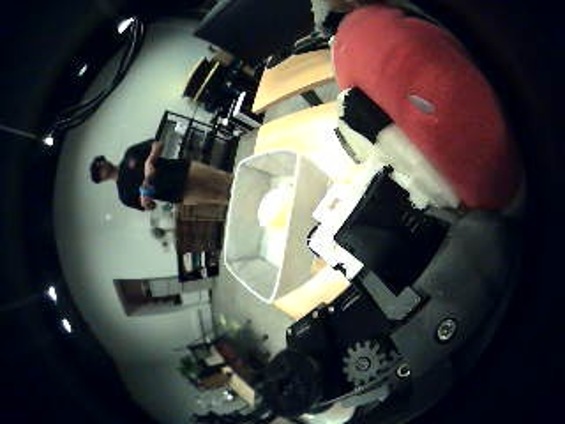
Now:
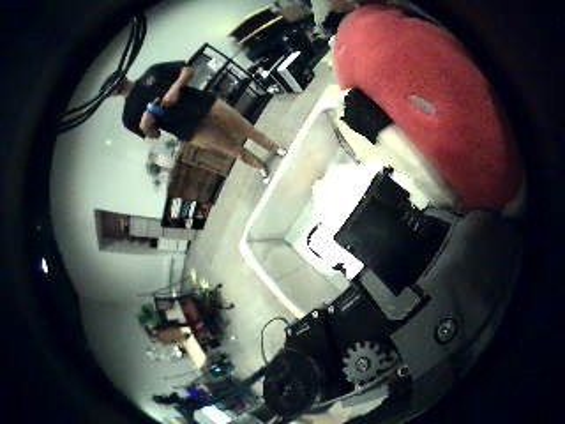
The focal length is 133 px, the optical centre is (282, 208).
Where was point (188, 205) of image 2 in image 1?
[198, 257]
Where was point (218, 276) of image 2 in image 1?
[244, 313]
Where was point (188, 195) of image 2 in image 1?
[195, 247]
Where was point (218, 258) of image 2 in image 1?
[239, 297]
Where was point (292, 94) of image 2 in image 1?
[254, 131]
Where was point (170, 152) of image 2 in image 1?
[168, 214]
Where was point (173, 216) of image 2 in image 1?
[188, 270]
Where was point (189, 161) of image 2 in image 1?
[188, 218]
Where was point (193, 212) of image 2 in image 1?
[205, 262]
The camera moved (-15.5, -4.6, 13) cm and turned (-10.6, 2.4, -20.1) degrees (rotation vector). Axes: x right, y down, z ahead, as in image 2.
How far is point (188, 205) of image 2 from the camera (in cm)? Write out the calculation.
In image 1: (198, 257)
Lens distortion: too large to triangulate
Depth by eye ~ 189.2 cm
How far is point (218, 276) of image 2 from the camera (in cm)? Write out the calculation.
In image 1: (244, 313)
Lens distortion: too large to triangulate
Depth by eye ~ 186.5 cm
